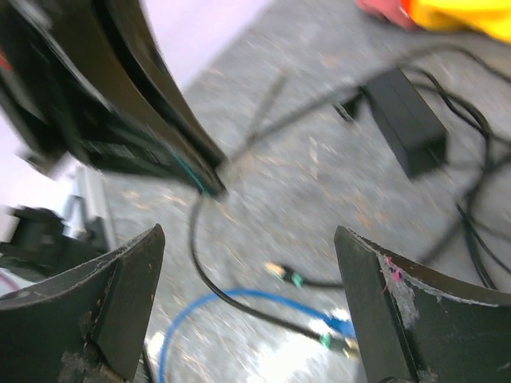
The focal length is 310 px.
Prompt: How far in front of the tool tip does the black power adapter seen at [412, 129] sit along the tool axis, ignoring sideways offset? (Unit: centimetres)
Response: 13.7cm

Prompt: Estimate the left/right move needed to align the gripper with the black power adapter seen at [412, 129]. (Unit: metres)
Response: 0.142m to the right

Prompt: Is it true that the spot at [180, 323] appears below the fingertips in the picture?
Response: yes

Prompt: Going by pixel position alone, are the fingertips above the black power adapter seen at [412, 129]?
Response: no

